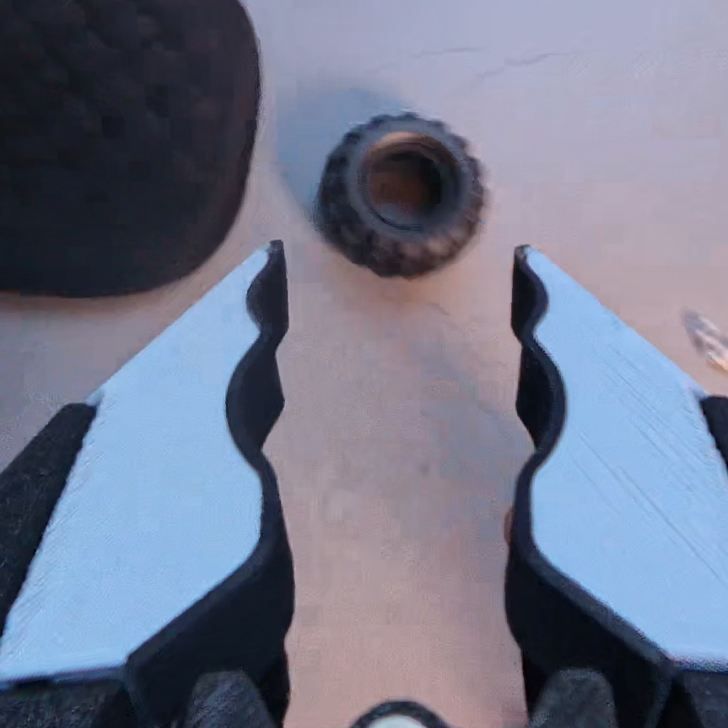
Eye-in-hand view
**Question:** Distance, the surface at x=122, y=218 to the surface at x=502, y=120, in cm?
**Answer:** 14.0

**Question:** what depth is the surface at x=595, y=551 at
Use cm.
**Answer:** 7.3

**Question:** How far do you reckon the surface at x=624, y=361 is from the surface at x=595, y=551, in cm?
**Answer:** 3.6

**Question:** Please tell me the depth of the surface at x=624, y=361 as seen from the camera. Use cm.
**Answer:** 9.8

